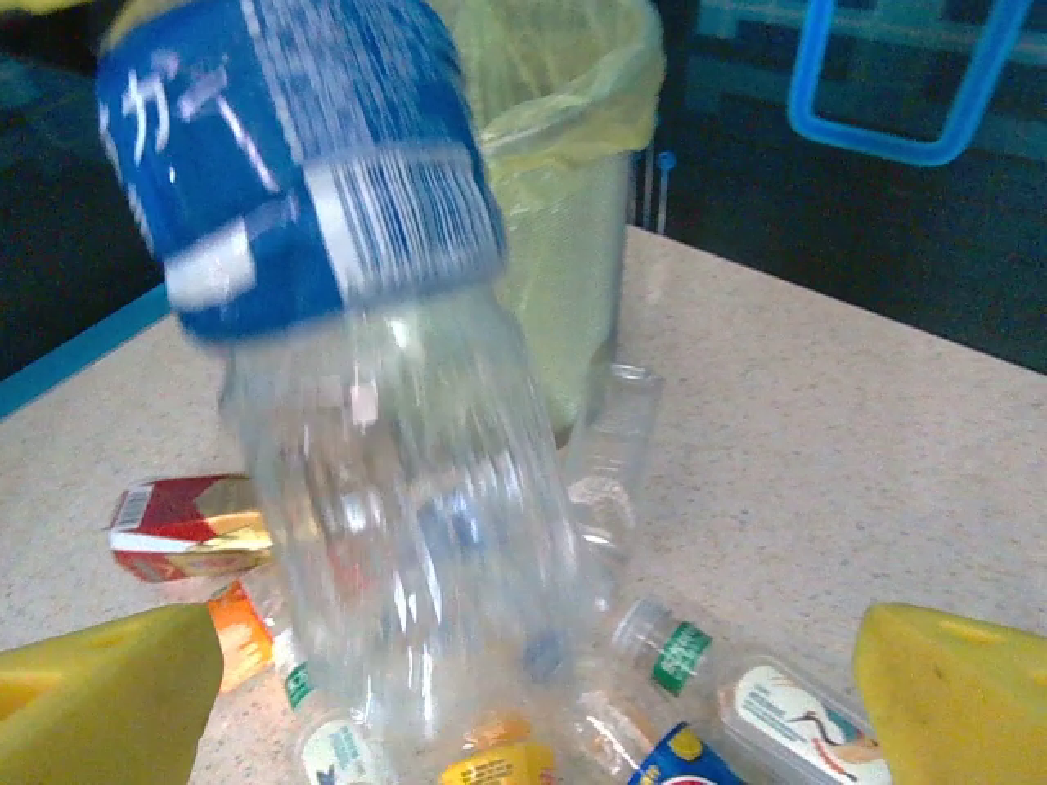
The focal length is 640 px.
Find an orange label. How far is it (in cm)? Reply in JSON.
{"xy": [246, 638], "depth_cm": 39.2}
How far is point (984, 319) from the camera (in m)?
0.518
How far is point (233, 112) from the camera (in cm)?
8.9
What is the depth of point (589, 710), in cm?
38.4
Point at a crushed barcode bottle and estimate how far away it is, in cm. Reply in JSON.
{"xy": [288, 139], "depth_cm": 9.0}
